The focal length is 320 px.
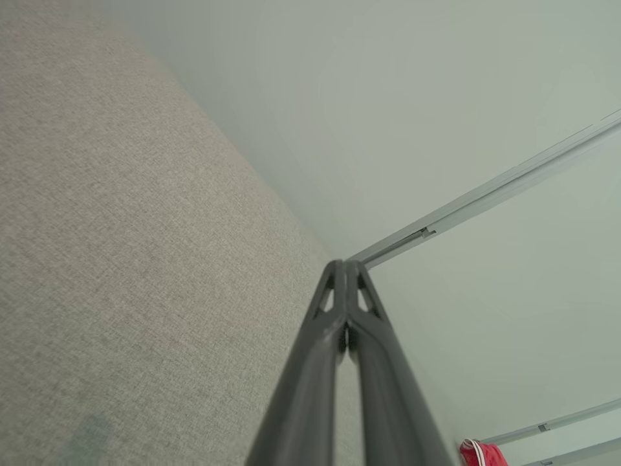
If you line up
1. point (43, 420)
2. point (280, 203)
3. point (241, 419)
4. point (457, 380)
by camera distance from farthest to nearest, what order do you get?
1. point (457, 380)
2. point (280, 203)
3. point (241, 419)
4. point (43, 420)

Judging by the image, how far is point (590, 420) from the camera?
38.69 inches

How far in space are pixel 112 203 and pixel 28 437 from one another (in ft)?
0.458

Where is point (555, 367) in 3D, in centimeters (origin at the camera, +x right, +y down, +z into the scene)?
(84.1, 46.4, 95.1)

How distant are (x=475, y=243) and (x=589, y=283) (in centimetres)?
38.1

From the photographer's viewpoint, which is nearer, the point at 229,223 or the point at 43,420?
the point at 43,420

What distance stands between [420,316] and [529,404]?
648mm

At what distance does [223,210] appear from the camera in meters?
0.325

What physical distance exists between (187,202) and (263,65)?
0.469 m

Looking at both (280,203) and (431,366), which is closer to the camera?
(280,203)

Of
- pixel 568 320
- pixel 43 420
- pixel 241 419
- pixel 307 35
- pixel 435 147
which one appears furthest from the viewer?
pixel 568 320

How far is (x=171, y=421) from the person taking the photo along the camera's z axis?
0.595 feet

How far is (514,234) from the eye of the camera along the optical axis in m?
0.751

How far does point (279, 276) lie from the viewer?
0.339 metres

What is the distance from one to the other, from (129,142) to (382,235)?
626mm

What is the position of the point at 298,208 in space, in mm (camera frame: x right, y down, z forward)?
(-25, -61, 783)

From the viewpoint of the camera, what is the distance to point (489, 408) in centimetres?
108.5

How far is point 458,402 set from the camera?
1083mm

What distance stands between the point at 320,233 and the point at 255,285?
1.722ft

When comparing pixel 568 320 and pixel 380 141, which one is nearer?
pixel 380 141

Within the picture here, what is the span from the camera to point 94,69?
0.962 ft

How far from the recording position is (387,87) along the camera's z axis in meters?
0.632

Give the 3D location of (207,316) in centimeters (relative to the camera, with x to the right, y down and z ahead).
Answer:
(-7.3, 6.0, 23.7)
